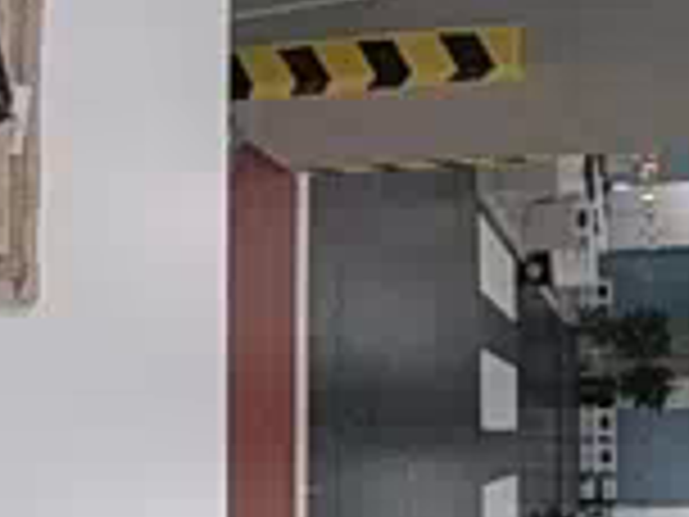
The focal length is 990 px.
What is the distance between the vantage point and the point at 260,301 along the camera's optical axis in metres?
2.886

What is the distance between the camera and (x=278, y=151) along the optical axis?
2930 mm

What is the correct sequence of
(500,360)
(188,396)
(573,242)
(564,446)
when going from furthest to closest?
(564,446) > (573,242) > (500,360) > (188,396)

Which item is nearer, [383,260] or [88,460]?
[88,460]

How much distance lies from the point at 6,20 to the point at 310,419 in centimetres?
291.5

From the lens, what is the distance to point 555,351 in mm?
9568

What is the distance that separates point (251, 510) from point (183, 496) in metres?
2.275

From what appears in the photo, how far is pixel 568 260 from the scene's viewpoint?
28.242 ft

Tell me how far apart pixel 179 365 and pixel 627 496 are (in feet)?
31.809

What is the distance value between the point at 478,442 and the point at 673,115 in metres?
4.134

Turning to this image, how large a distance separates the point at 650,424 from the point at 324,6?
810.8cm

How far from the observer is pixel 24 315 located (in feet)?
1.277

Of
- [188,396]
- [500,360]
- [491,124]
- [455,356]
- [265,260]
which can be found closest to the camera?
[188,396]

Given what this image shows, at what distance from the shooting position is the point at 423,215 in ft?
16.697

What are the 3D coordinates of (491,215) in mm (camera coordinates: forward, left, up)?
(7189, -1081, 302)

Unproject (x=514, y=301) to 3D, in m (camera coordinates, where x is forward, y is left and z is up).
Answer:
(8.192, -1.430, -0.371)

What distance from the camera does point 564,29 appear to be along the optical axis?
2.162 metres

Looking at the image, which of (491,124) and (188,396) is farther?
(491,124)

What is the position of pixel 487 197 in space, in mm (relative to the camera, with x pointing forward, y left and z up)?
(6963, -1014, 419)

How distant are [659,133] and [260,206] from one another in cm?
114.9

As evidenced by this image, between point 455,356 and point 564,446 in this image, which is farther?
point 564,446

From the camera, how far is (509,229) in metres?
7.756

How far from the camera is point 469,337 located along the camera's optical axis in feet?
20.081
